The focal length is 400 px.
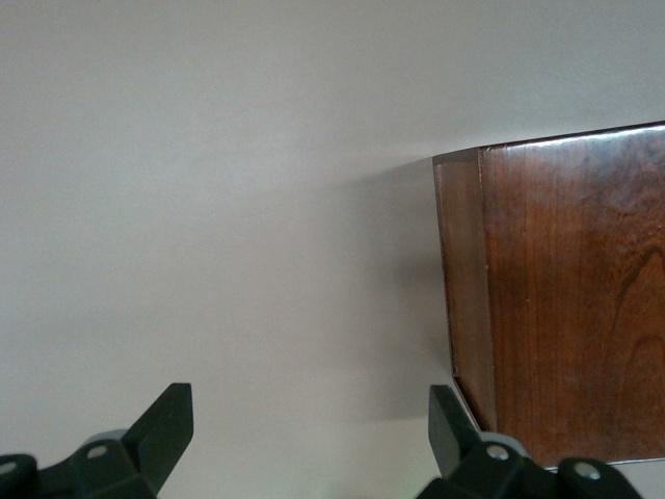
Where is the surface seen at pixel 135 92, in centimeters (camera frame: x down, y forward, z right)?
(-23.3, 57.5, -28.8)

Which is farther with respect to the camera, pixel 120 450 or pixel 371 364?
pixel 371 364

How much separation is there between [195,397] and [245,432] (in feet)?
0.335

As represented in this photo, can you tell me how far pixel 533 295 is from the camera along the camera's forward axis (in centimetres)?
38.9

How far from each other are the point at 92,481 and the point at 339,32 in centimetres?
58.3

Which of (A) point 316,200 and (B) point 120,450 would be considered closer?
(B) point 120,450

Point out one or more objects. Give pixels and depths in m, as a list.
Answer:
- box [566, 301]: 0.389 m

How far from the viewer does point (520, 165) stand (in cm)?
36.9

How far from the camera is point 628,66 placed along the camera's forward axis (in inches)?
21.36

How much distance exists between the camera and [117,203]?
60.7cm

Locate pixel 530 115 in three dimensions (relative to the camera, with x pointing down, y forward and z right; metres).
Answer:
(-0.193, 0.560, 0.272)

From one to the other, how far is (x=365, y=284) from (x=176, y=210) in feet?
1.007

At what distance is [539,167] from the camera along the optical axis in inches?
14.49

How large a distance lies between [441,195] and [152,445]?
0.506 meters

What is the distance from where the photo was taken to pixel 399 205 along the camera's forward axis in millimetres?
591

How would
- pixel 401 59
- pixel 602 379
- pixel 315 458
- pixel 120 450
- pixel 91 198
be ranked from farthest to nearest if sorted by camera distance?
1. pixel 315 458
2. pixel 91 198
3. pixel 401 59
4. pixel 602 379
5. pixel 120 450

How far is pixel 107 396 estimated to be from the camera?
0.669 metres

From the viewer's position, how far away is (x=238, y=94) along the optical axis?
1.872 feet
